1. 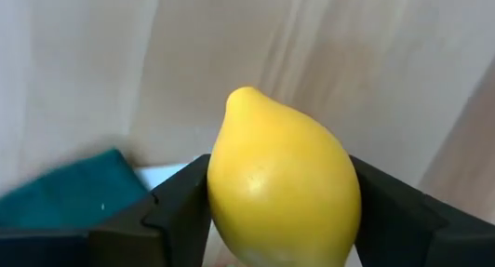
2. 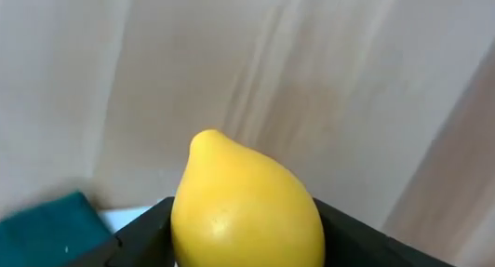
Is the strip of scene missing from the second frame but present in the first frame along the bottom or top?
bottom

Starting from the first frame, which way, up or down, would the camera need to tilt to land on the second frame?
up

